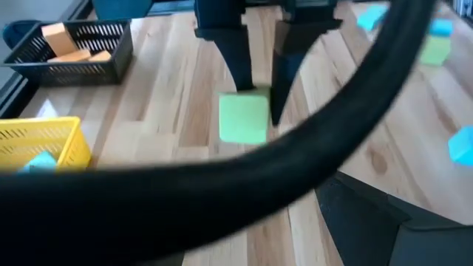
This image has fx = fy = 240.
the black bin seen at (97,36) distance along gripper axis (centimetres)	33
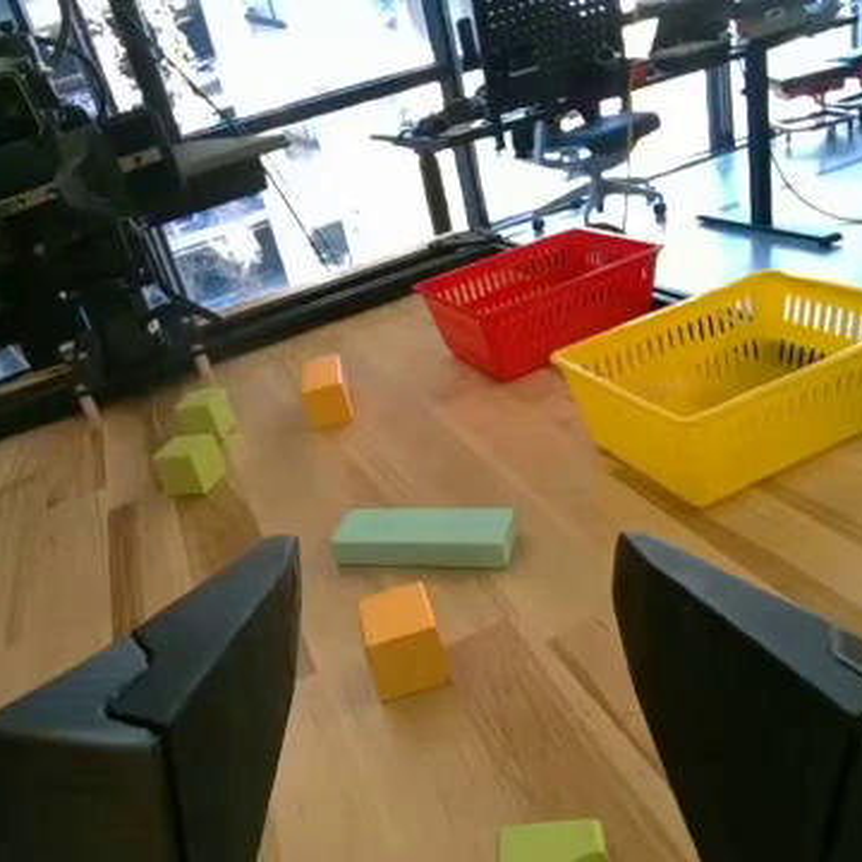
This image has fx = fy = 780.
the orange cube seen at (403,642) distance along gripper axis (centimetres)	15
